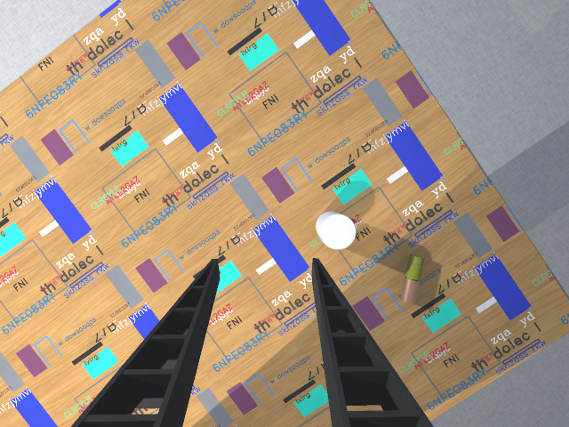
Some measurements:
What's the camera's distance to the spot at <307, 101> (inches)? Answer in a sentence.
The camera is separated from the spot at <307, 101> by 17.1 in.
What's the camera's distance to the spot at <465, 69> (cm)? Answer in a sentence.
Relative to the camera, the spot at <465, 69> sits at a depth of 124.1 cm.
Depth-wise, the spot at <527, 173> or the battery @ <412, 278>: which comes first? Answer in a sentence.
Of the spot at <527, 173> and the battery @ <412, 278>, the lower depth value goes to the battery @ <412, 278>.
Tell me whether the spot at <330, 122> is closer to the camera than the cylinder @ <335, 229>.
no
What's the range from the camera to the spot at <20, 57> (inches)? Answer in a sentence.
The spot at <20, 57> has a depth from the camera of 50.3 in.
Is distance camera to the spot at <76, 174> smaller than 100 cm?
yes
